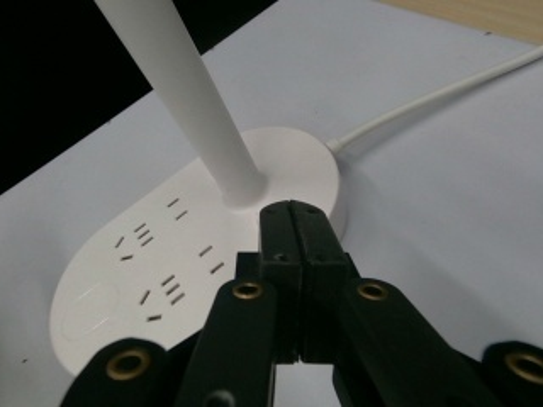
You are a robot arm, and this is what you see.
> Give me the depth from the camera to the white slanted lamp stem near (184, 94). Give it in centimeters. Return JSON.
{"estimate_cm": 13.9}
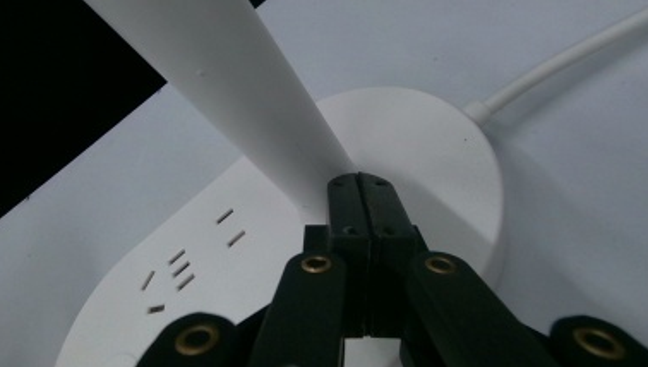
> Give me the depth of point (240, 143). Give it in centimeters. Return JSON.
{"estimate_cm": 8.7}
